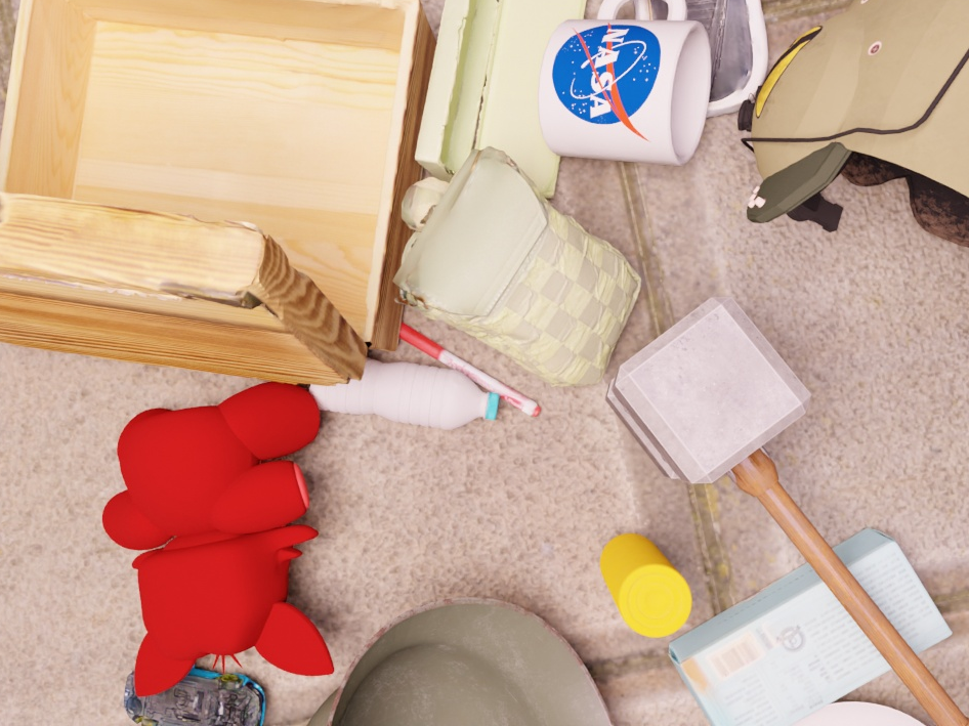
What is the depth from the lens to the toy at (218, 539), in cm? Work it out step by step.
Edges: (277, 382), (277, 668)
Actual size parallel to the image plane ≈ 19.6 cm
Size in the image = 668 − 382 = 286 px
Focal length ≈ 940 px
Depth = focal length × actual size ÷ size in the image = 940 × 19.6 ÷ 286 = 64.4 cm
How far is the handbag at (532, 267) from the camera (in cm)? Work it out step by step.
Edges: (404, 201), (626, 323)
Actual size parallel to the image plane ≈ 17.3 cm
Size in the image = √((626 − 404)² + (323 − 201)²) = 253 px
Depth = focal length × actual size ÷ size in the image = 940 × 17.3 ÷ 253 = 64.3 cm
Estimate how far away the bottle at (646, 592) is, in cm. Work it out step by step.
Edges: (612, 537), (676, 632)
Actual size parallel to the image plane ≈ 7.5 cm
Size in the image = √((676 − 612)² + (632 − 537)²) = 115 px
Depth = focal length × actual size ÷ size in the image = 940 × 7.5 ÷ 115 = 61.3 cm
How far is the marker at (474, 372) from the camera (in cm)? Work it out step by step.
Edges: (399, 329), (539, 413)
Actual size parallel to the image plane ≈ 12.1 cm
Size in the image = √((539 − 399)² + (413 − 329)²) = 163 px
Depth = focal length × actual size ÷ size in the image = 940 × 12.1 ÷ 163 = 69.8 cm
